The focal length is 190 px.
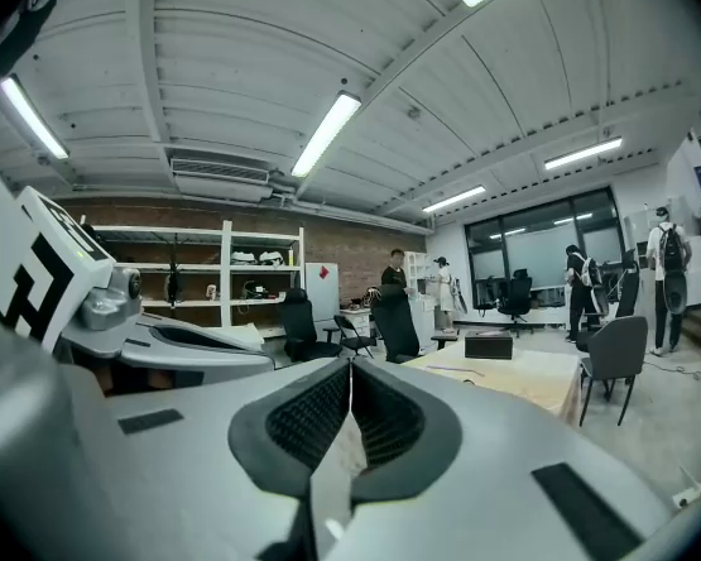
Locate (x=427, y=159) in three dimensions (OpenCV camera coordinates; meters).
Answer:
(1.174, -1.819, 2.456)

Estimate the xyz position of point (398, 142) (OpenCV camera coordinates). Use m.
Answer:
(0.630, -1.806, 2.100)

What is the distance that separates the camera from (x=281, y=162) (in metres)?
2.348

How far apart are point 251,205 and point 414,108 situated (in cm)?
273.6

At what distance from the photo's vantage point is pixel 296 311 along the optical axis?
95.17 inches

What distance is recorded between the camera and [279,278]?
10.290 feet

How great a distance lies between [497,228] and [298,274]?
457.9 centimetres

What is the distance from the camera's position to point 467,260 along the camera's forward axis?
4351 mm

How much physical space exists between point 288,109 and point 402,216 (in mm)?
3878

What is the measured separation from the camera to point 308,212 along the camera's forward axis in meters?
3.272

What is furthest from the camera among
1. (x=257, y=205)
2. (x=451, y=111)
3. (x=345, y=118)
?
(x=257, y=205)

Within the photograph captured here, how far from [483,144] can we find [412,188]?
156.8 cm

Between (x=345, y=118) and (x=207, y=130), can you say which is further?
(x=207, y=130)

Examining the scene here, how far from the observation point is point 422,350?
3.190 m

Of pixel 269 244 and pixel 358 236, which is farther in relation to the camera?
pixel 358 236

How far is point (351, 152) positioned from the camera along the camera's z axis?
7.590ft

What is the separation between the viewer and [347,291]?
3.916m

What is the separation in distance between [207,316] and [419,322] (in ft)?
13.224

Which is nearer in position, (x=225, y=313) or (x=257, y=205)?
(x=225, y=313)

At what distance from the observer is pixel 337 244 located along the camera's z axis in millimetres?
3858

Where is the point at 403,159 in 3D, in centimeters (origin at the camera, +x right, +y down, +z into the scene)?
(79.6, -179.9, 248.4)

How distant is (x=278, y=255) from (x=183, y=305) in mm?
1378

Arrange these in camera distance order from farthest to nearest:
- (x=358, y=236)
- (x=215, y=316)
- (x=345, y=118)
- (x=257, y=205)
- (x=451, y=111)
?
(x=358, y=236) > (x=257, y=205) > (x=215, y=316) > (x=451, y=111) > (x=345, y=118)
